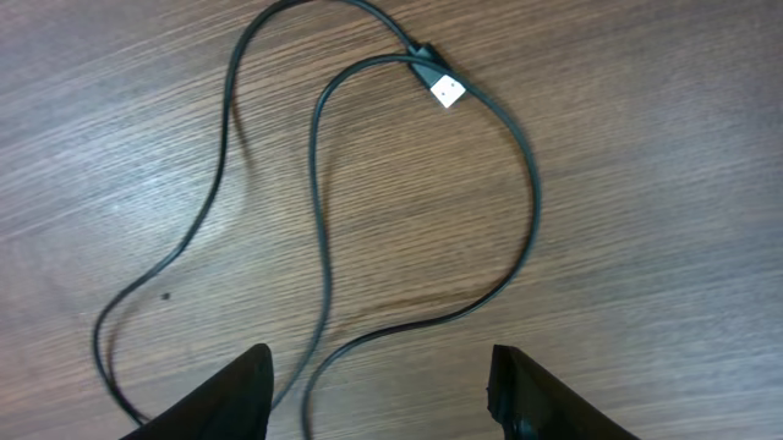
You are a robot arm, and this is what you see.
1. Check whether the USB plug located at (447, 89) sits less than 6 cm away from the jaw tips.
no
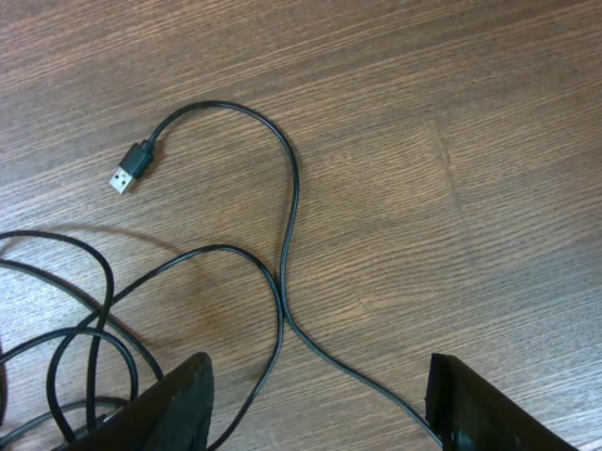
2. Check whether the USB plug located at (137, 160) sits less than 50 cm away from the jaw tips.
yes
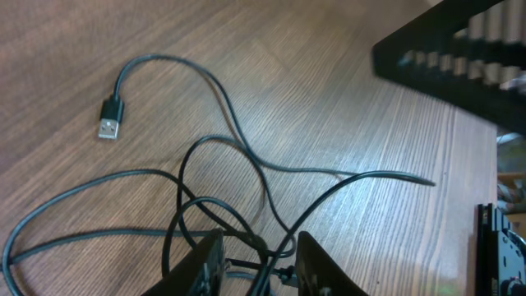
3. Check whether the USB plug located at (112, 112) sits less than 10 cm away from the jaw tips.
no
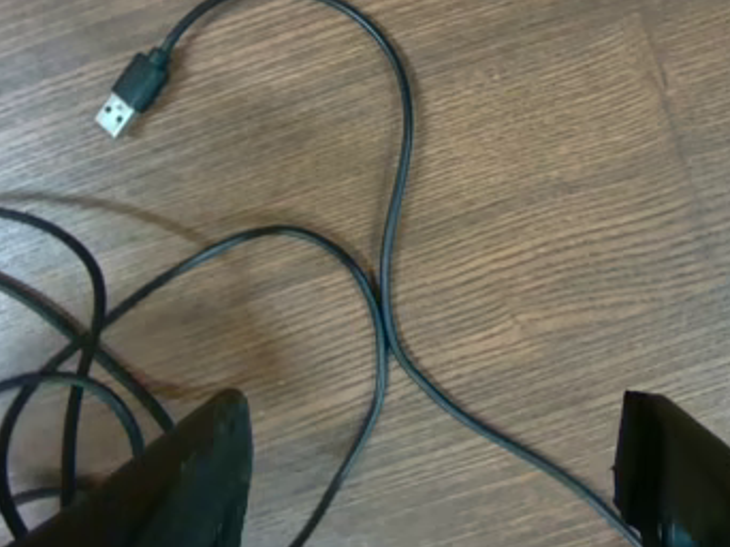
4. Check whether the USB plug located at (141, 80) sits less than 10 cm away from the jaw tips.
no
